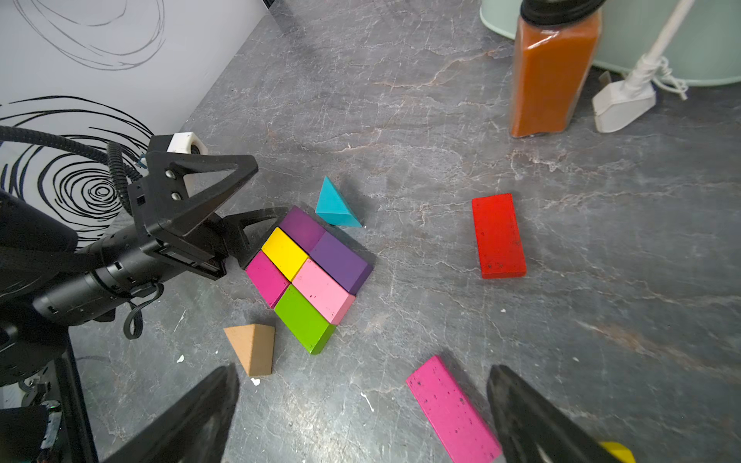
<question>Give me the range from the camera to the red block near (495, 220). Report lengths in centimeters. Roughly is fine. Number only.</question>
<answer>20</answer>
